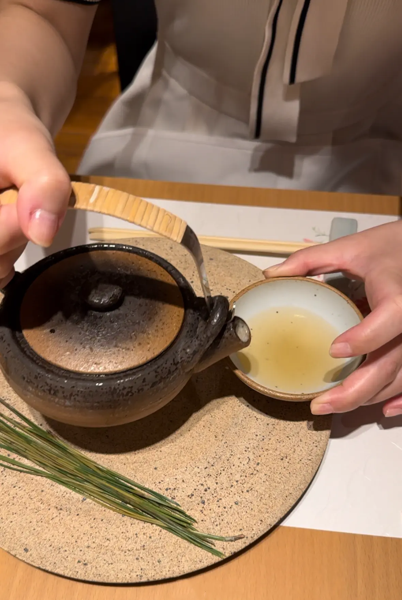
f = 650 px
Quick one: depth of the teapot lid at (101,311) in inches?
approx. 11.8 in

Quick one: depth of the wooden chopstick at (207,242) in inches?
approx. 16.7 in

Quick one: depth of the small ceramic cup at (299,300) in inches?
approx. 15.2 in

